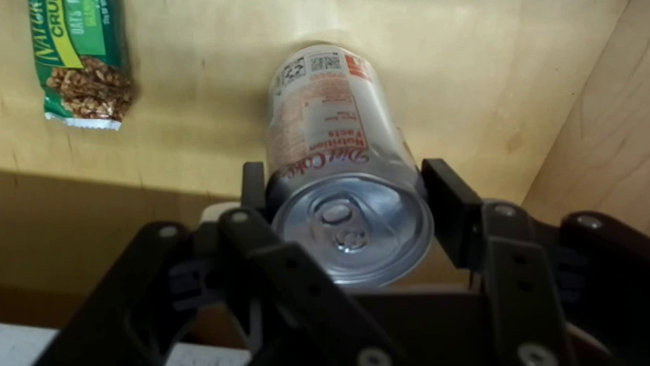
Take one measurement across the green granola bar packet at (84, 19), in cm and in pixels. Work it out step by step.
True span: about 3.8 cm
Opposite edges: (30, 27), (122, 15)
Span in pixels = sqrt((122 - 30)^2 + (27 - 15)^2) = 93 px
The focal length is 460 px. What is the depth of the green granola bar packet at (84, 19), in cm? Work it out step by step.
Depth = focal length * true span / span in pixels = 460 * 3.8 / 93 = 18.8 cm
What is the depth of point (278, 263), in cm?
9.7
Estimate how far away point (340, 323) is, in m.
0.078
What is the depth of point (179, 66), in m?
0.228
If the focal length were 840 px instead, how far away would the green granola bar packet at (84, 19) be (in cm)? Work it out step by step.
Depth = focal length * true span / span in pixels = 840 * 3.8 / 93 = 34.3 cm
